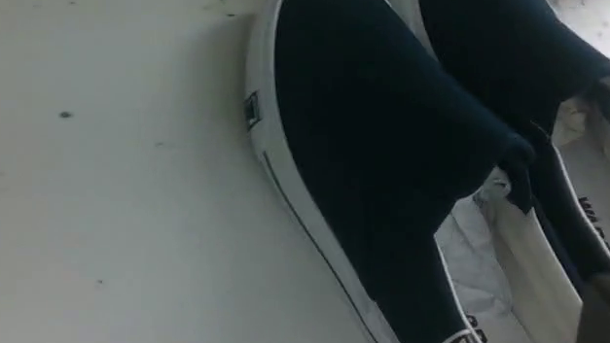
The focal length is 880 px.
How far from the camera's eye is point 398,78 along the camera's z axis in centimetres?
40.4

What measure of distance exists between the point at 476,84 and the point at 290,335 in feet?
0.54

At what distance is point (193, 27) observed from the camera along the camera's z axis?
18.44 inches

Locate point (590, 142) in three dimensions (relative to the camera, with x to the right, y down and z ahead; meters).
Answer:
(0.145, -0.015, 0.450)

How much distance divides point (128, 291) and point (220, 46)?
0.15m

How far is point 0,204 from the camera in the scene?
38.3 cm

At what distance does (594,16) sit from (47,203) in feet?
1.28

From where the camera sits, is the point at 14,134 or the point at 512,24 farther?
the point at 512,24

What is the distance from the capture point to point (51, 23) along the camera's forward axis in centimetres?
43.9

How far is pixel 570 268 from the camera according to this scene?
0.40 meters

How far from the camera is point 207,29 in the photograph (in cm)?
47.1

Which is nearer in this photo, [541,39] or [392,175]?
[392,175]

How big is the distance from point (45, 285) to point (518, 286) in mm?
214

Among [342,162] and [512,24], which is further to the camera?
[512,24]

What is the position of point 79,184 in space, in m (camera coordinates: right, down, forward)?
(-0.103, 0.006, 0.400)

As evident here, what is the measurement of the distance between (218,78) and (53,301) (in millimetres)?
147

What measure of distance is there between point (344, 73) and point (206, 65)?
0.08 metres

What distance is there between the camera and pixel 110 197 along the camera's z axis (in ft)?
1.32

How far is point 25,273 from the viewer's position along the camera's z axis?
0.37 m

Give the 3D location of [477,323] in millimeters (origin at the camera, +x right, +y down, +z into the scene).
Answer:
(81, 71, 417)

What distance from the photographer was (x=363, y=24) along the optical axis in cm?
43.0
